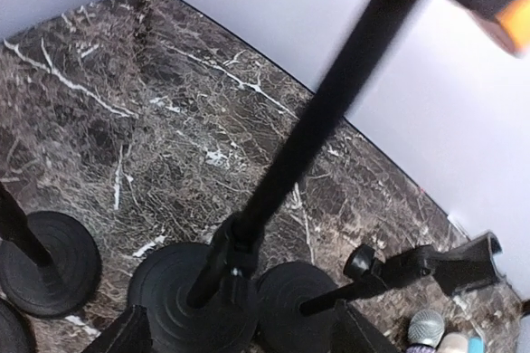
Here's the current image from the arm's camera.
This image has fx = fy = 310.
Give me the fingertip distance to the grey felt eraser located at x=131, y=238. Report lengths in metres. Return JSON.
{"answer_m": null}
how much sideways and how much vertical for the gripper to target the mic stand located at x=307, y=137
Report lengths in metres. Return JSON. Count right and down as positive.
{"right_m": 0.019, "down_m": -0.057}
